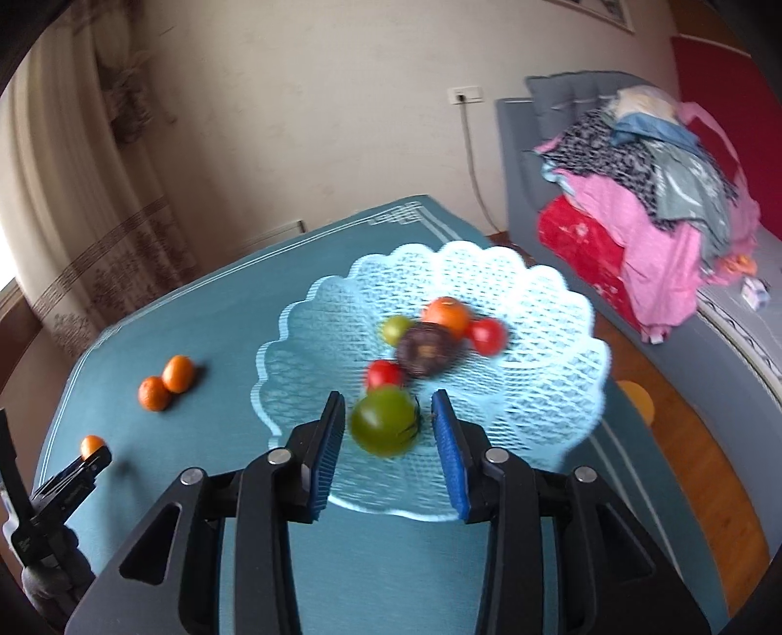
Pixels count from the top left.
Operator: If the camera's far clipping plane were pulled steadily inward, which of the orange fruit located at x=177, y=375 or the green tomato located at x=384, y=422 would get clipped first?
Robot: the orange fruit
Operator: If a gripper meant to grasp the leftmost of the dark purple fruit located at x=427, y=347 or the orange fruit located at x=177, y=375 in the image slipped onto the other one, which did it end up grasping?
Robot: the dark purple fruit
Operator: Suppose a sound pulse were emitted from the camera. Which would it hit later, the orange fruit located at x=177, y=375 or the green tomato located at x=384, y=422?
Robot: the orange fruit
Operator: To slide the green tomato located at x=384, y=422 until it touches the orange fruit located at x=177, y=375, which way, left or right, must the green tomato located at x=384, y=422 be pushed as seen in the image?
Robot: left
